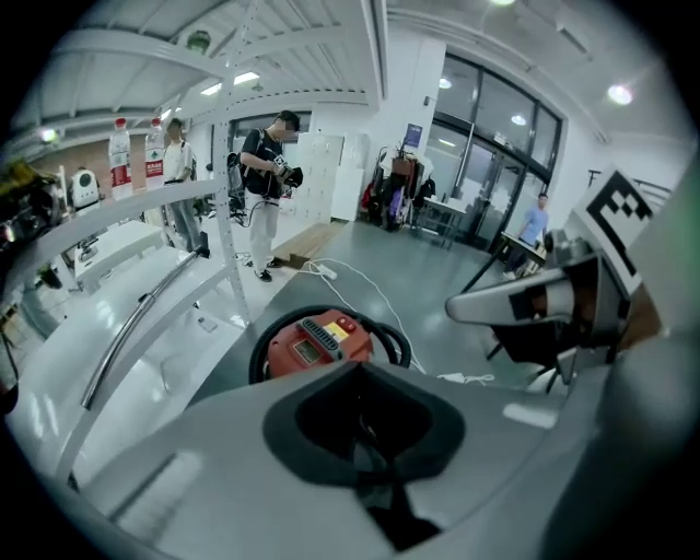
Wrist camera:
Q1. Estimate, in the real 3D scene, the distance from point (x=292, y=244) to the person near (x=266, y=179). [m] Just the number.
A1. 1.06

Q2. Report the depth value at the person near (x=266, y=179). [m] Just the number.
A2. 1.18

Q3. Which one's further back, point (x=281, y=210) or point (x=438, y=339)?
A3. point (x=281, y=210)

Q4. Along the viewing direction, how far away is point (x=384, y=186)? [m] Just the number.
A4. 2.82

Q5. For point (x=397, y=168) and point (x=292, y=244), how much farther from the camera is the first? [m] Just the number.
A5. 0.46

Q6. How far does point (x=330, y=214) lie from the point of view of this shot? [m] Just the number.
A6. 3.37

